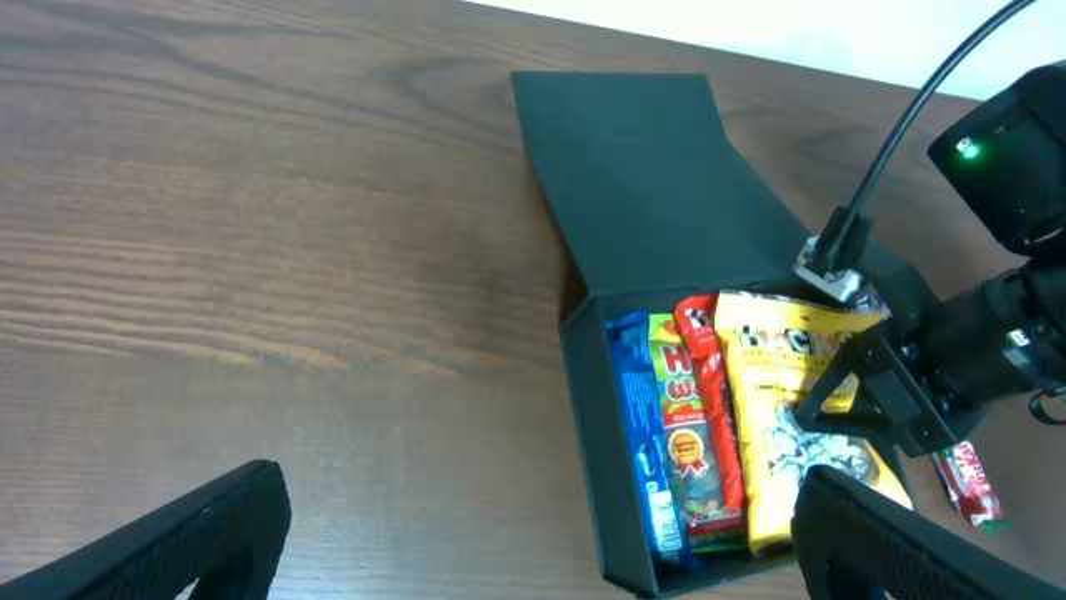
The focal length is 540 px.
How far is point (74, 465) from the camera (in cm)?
32.5
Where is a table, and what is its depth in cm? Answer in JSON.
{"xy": [533, 559], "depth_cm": 36.6}
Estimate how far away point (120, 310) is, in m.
0.36
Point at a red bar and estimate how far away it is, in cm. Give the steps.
Position in the image: (965, 480)
Edge pixels: (948, 496), (986, 479)
Size in pixels = sqrt((986 - 948)^2 + (496 - 479)^2) = 42 px
Physical size: about 3.2 cm
Depth = focal length * physical size / size in pixels = 540 * 3.2 / 42 = 41.1 cm
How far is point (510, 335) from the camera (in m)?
0.41
